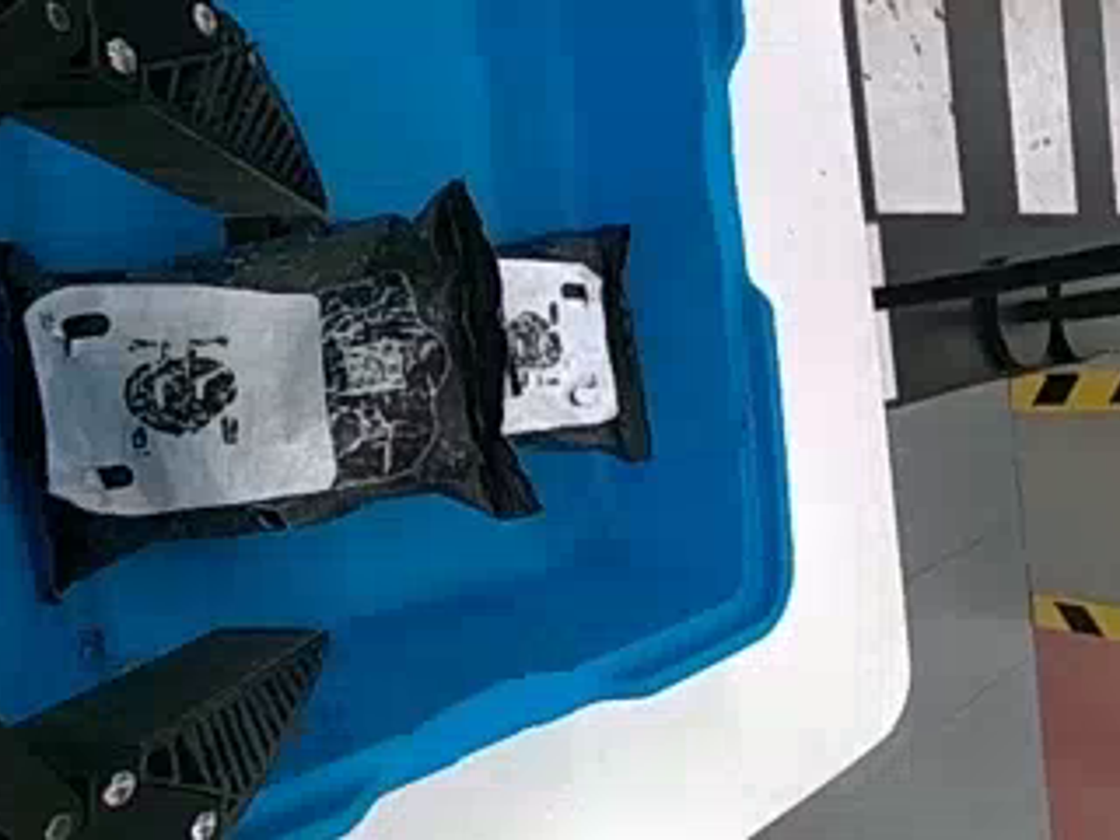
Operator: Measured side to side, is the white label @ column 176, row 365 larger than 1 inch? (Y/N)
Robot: Y
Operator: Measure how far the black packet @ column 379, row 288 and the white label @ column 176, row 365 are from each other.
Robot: 2.0 inches
